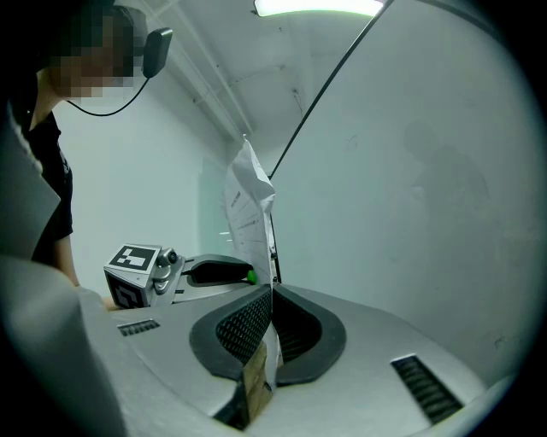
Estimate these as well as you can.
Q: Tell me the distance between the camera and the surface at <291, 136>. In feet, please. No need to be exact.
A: Around 7 feet.
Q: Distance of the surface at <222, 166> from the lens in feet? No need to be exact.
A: Around 6 feet.
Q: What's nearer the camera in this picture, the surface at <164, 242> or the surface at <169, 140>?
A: The surface at <164, 242>.
